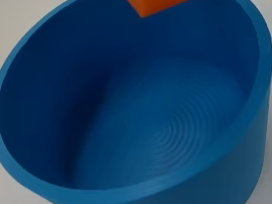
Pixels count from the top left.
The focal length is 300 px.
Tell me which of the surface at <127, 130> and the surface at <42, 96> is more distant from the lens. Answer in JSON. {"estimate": "surface at <127, 130>"}
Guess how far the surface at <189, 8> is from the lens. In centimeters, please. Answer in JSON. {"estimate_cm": 21.8}
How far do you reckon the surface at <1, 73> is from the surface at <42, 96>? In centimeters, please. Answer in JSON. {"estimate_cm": 3.7}
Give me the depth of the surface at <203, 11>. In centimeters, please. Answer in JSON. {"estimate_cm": 20.9}
